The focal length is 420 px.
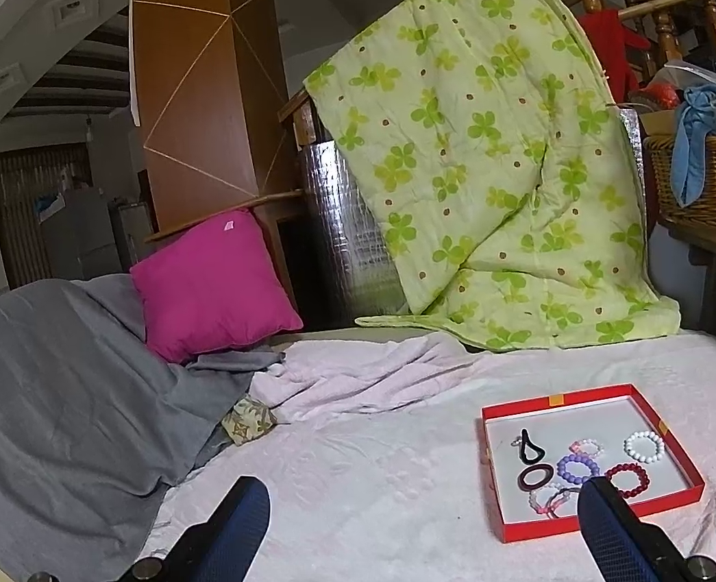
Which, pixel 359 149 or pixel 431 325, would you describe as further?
pixel 359 149

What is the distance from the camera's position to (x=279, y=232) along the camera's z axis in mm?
1202

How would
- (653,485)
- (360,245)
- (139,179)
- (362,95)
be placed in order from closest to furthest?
(653,485) < (362,95) < (360,245) < (139,179)

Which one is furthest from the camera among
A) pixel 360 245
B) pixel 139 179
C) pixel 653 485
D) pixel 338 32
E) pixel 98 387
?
pixel 139 179

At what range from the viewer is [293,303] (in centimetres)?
121.2

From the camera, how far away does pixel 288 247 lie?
1.236m

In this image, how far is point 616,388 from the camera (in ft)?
1.919

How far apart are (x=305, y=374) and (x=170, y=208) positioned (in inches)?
27.85

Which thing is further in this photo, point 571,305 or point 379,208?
point 379,208

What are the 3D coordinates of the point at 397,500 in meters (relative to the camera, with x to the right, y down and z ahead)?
(0.048, 0.281, 0.517)

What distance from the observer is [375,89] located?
1153 millimetres

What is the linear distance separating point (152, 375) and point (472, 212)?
0.887 m

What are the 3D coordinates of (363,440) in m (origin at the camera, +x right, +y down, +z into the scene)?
(0.006, 0.254, 0.686)

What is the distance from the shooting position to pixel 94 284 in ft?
3.352

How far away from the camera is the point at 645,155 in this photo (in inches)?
37.40

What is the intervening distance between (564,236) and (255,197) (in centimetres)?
85.3

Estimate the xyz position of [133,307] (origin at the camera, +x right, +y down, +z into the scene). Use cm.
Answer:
(-61.0, 1.9, 102.7)

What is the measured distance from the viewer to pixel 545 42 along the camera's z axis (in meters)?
0.972

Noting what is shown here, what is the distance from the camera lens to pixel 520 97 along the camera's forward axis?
103.8cm

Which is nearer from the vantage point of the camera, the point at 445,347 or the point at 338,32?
the point at 445,347

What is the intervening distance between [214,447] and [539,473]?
606 millimetres

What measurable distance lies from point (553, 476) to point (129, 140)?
5.353 m

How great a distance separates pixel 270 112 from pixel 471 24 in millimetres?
663
